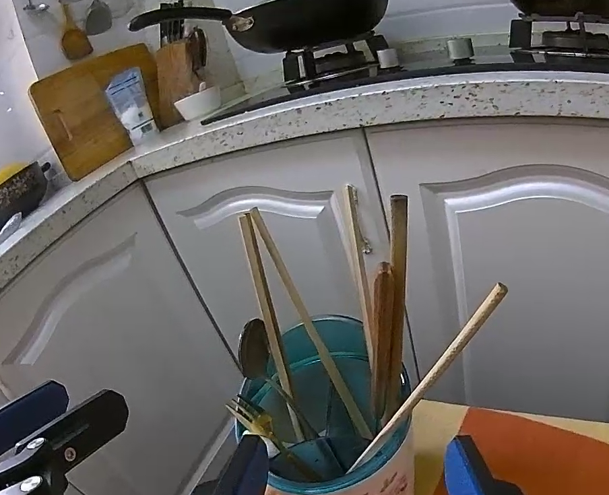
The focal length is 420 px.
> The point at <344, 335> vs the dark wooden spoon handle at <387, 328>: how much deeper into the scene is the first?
7.3 centimeters
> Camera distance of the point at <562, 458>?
25.9 centimeters
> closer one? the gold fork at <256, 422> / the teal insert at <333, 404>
The gold fork
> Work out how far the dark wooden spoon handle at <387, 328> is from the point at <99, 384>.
62.3 centimeters
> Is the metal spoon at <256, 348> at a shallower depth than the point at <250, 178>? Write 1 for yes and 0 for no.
1
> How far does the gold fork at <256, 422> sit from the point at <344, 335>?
8.9 centimeters
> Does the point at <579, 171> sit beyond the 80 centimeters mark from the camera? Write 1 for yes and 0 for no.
0
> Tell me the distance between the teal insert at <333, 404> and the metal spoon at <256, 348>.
7.6 centimeters
